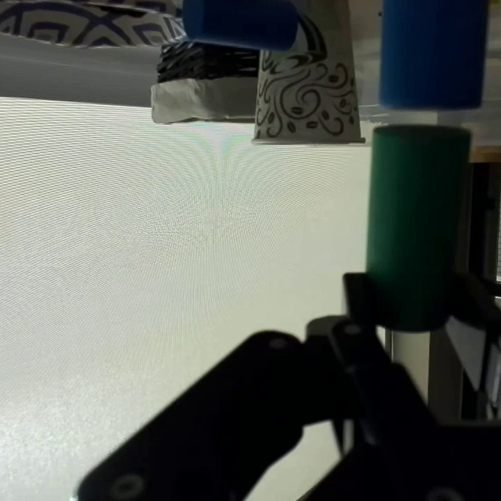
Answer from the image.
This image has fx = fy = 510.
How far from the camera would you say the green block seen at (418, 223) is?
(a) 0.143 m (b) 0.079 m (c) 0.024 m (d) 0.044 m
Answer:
a
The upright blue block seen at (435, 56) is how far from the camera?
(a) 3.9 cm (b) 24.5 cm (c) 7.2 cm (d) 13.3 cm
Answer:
d
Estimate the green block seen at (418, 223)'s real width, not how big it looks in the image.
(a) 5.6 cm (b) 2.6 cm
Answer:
b
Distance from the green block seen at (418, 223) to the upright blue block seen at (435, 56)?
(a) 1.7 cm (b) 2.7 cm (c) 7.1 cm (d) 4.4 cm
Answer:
d
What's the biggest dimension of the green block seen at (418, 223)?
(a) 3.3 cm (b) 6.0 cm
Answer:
b
